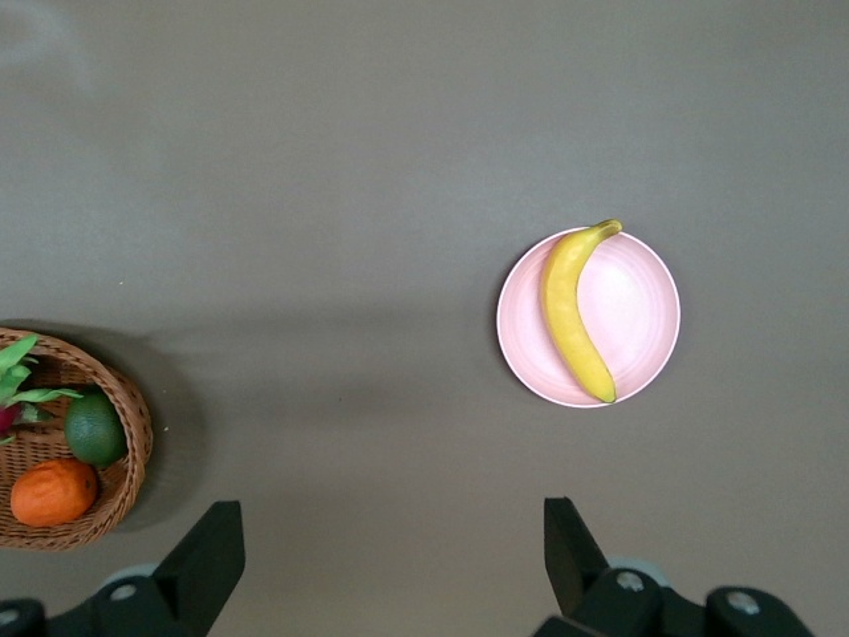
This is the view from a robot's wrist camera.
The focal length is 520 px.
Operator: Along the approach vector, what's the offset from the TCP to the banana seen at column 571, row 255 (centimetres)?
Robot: 36.9 centimeters
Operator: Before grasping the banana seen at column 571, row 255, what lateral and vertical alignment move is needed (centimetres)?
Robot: right 16.0 centimeters, then up 8.4 centimeters
